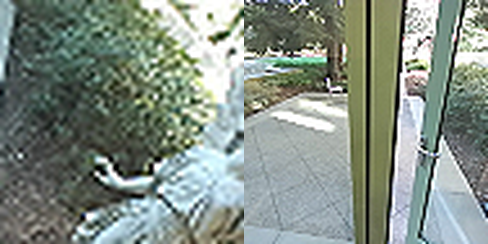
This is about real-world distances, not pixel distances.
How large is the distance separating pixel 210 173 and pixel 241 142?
121 mm

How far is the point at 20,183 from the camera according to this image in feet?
6.825

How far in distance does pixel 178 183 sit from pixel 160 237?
162 mm

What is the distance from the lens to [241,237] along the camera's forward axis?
1.025 m

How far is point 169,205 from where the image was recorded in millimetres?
1117

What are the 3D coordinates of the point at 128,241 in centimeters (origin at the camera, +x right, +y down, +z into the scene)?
(1.9, 35.5, 119.5)

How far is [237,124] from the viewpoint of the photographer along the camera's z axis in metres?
1.122

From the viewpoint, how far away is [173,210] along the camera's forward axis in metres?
1.116

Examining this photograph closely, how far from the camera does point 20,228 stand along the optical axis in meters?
1.850

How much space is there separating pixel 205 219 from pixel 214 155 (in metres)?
0.175

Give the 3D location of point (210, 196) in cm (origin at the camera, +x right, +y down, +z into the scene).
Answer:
(22.8, 19.5, 107.1)

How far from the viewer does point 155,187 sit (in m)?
1.038

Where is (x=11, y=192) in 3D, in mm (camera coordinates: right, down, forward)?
(-552, 350, 1996)

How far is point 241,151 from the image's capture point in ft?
3.568

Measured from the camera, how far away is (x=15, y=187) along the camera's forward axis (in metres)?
2.034
